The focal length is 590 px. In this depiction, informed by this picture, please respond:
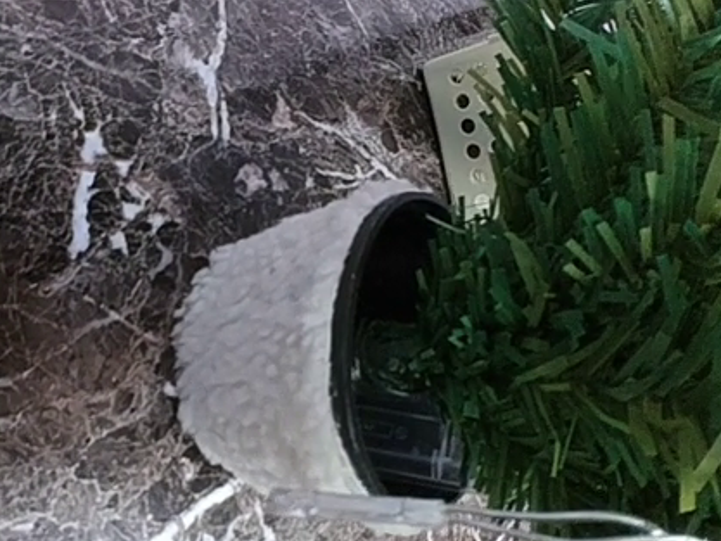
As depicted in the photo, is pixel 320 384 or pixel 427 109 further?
pixel 427 109

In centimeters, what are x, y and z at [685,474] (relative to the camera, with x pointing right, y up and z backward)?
(5.2, -3.1, -8.0)

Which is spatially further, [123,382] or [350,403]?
[123,382]

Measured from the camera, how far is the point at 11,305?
13.1 cm

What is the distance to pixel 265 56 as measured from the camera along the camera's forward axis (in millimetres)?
227

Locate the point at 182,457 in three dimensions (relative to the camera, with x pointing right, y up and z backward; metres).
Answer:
(-0.054, -0.058, -0.172)

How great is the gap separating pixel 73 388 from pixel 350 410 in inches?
2.98

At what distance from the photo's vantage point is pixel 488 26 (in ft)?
1.573

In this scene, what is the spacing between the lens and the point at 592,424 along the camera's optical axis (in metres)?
0.106

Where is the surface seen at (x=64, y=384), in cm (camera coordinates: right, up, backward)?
(-7.8, -3.0, -14.1)

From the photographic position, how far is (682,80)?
3.64 inches

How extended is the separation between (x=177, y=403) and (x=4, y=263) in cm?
6.9

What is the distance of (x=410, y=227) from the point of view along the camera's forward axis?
0.166 meters

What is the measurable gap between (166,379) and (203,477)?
3.5 cm

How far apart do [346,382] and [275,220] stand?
10.5 cm

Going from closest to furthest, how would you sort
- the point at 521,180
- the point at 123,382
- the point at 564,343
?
the point at 564,343
the point at 521,180
the point at 123,382

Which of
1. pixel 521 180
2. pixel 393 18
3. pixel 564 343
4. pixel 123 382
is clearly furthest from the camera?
pixel 393 18

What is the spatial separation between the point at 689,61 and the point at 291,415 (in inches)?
4.40

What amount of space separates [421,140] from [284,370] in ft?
0.737

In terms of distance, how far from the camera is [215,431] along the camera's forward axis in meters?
0.159

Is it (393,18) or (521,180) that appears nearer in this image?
(521,180)

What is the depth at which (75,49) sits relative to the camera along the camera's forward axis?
154 mm

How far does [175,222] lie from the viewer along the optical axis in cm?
18.0
